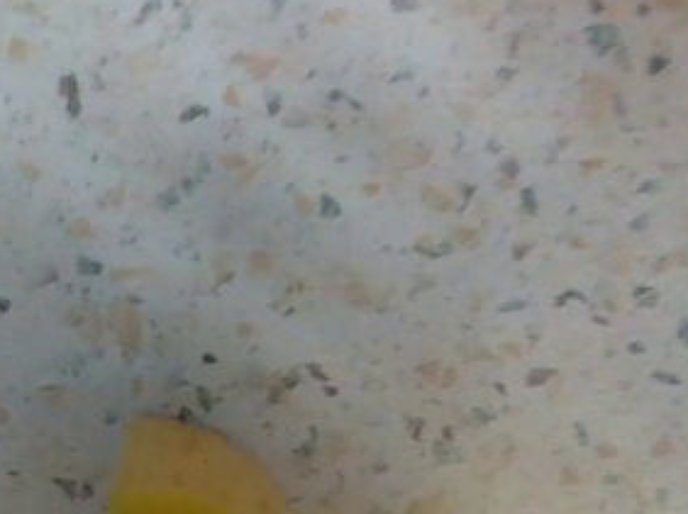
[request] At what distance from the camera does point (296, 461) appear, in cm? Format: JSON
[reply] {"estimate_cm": 10.1}
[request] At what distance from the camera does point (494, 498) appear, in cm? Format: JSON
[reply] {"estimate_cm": 10.4}
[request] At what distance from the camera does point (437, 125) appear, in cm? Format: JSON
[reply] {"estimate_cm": 10.0}
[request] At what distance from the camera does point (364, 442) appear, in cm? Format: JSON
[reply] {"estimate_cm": 10.2}
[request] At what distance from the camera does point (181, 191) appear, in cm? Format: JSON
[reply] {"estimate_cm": 9.8}
